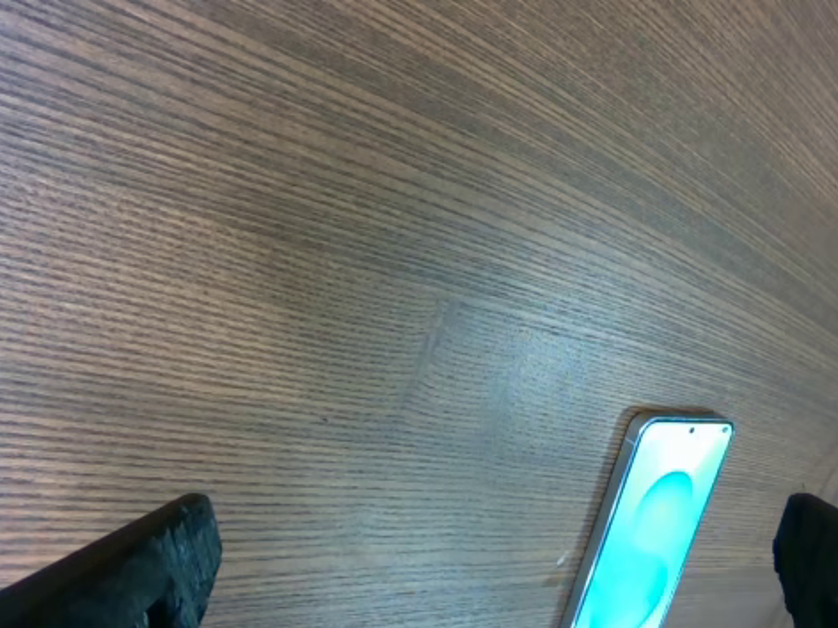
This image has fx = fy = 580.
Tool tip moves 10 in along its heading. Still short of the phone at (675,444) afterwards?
No
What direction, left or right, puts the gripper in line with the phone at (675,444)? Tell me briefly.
Confirmed: right.
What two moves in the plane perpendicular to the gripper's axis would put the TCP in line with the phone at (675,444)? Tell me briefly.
Go 3.0 in right and 3.5 in down.
